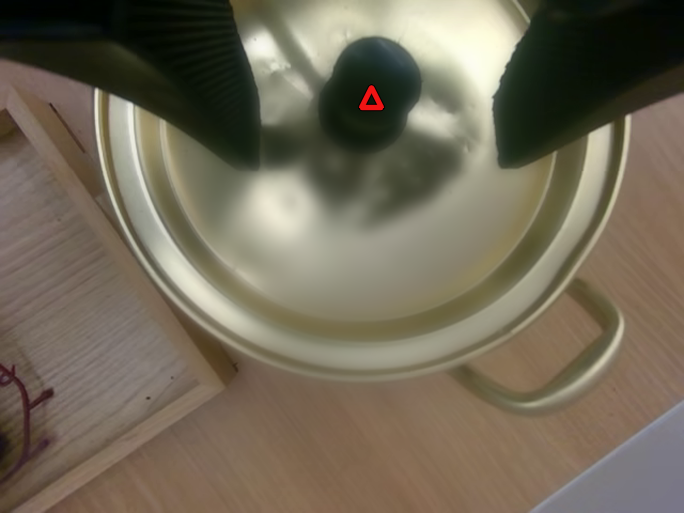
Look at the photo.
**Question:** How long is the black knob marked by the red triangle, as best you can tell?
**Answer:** About 0.033 metres

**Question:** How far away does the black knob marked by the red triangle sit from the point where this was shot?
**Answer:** About 0.106 metres

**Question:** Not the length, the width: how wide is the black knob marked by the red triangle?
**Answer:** About 0.023 metres

